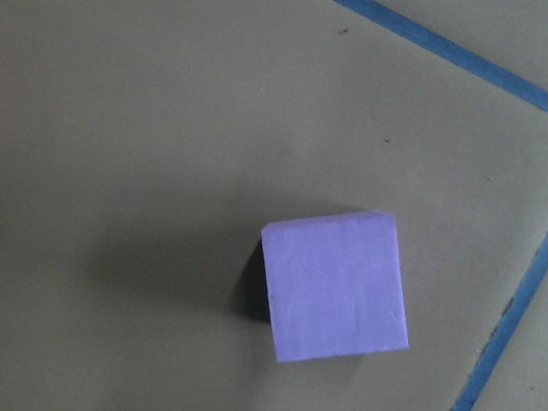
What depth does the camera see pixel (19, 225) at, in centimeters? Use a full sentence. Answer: The camera sees pixel (19, 225) at a depth of 28.3 cm.
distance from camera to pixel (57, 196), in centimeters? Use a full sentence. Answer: Looking through the camera, pixel (57, 196) is about 28.2 cm away.
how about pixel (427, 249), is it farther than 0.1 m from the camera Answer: yes
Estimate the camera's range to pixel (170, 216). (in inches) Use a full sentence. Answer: Relative to the camera, pixel (170, 216) sits at a depth of 10.9 in.
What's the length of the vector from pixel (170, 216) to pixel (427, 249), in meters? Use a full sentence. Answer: A straight line from pixel (170, 216) to pixel (427, 249) would be 0.147 m long.
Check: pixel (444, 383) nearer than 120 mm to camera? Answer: no
